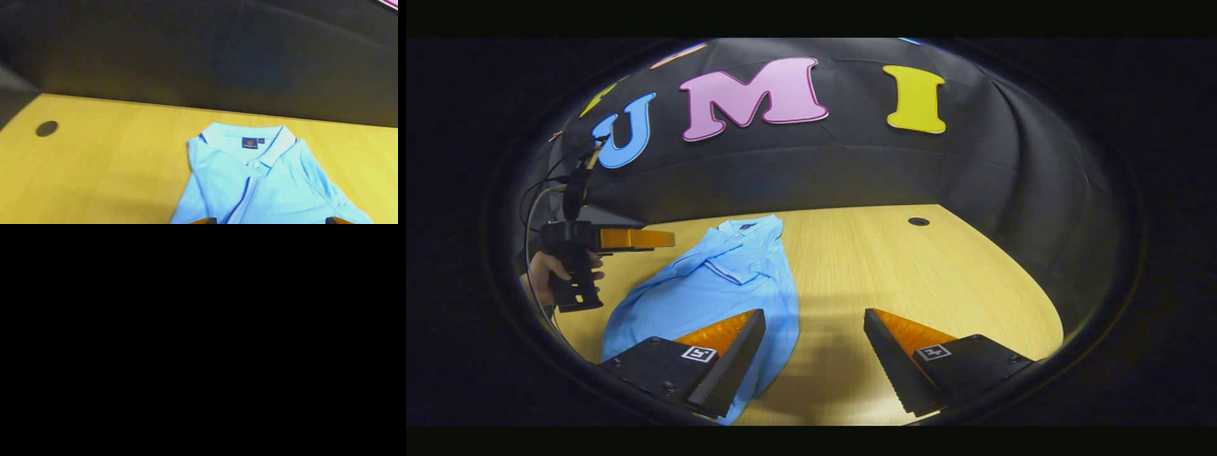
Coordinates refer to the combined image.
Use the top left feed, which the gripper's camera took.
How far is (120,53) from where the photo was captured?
1.178 ft

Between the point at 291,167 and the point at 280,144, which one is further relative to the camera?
the point at 280,144

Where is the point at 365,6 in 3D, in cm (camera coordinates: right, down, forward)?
(24.2, -20.3, 24.7)

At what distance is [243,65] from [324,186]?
24.7 cm

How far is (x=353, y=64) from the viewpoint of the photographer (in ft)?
1.056

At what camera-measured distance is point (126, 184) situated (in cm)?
27.0

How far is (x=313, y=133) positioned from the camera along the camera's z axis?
38.7cm

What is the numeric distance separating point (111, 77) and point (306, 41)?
34.9 cm

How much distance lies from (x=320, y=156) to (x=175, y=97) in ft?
0.940

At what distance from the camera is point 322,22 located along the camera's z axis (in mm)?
281

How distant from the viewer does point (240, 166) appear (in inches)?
11.92

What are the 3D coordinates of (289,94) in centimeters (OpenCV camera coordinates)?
(16.5, -3.8, 39.0)

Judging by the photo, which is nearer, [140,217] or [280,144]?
[140,217]

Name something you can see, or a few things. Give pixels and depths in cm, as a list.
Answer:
- collar (247,141): 35.6 cm

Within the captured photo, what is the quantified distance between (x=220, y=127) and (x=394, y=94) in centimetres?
38.7

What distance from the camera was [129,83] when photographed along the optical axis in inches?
16.17

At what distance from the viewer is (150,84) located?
40.9 cm

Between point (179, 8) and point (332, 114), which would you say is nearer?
point (179, 8)
